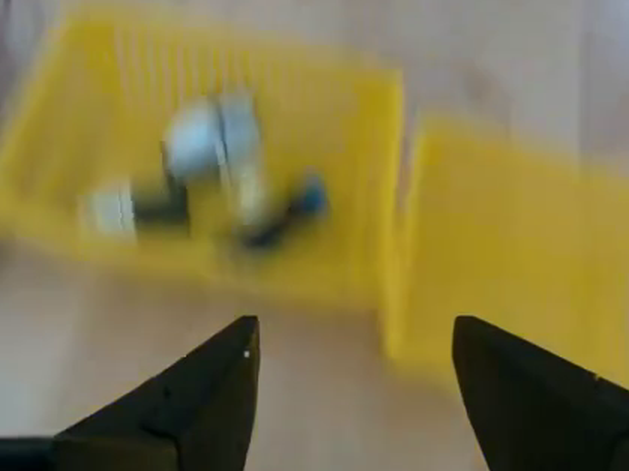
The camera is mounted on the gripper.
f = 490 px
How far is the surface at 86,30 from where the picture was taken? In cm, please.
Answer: Maybe 22 centimeters.
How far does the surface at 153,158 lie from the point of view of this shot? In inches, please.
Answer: The surface at 153,158 sits about 10 inches away.
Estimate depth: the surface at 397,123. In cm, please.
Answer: Around 21 centimeters.
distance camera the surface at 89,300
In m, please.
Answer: The camera is 0.21 meters from the surface at 89,300.
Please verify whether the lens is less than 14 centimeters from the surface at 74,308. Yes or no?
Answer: No
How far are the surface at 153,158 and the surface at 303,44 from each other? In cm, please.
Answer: I'd say 13 centimeters.
